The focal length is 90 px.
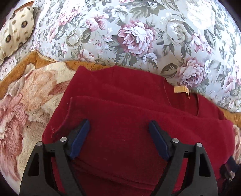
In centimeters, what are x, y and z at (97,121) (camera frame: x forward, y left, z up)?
(10.7, 2.7, -2.7)

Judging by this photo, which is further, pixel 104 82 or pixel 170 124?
pixel 104 82

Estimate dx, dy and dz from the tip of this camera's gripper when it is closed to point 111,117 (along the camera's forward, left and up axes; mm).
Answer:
(-21, 10, 12)

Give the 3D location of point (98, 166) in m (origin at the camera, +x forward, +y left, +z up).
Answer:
(0.077, 0.022, -0.071)

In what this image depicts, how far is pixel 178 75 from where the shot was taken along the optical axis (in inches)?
7.04

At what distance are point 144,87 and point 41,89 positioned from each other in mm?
228

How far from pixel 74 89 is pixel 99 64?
0.112 m

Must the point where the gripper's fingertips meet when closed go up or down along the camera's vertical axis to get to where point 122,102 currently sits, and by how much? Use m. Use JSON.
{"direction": "up", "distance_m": 0.029}

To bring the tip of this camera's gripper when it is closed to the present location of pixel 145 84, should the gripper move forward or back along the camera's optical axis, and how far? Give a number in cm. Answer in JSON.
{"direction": "forward", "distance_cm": 3.9}

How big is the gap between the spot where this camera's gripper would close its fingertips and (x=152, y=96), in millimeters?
72

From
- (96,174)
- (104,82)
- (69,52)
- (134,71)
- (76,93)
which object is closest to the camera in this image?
(96,174)

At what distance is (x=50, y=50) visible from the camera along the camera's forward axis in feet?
0.810

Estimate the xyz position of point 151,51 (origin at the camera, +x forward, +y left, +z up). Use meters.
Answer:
(0.173, -0.069, 0.100)

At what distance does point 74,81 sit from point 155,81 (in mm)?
153

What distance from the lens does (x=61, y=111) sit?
0.360 feet

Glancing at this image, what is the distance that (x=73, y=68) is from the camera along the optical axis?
20.9 centimetres

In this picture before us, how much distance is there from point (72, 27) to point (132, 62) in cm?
21.2

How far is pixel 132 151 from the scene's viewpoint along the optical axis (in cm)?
8.9

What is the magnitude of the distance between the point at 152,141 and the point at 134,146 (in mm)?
23

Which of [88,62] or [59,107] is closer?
[59,107]

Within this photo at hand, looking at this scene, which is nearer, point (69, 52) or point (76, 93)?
point (76, 93)

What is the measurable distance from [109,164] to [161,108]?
0.351 feet

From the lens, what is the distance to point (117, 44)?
18.6cm

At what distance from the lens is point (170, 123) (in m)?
0.108

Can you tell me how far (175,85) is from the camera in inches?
7.68

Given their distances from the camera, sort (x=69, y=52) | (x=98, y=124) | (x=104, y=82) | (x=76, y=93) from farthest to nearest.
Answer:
(x=69, y=52) → (x=104, y=82) → (x=76, y=93) → (x=98, y=124)

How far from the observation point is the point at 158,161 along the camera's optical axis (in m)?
0.081
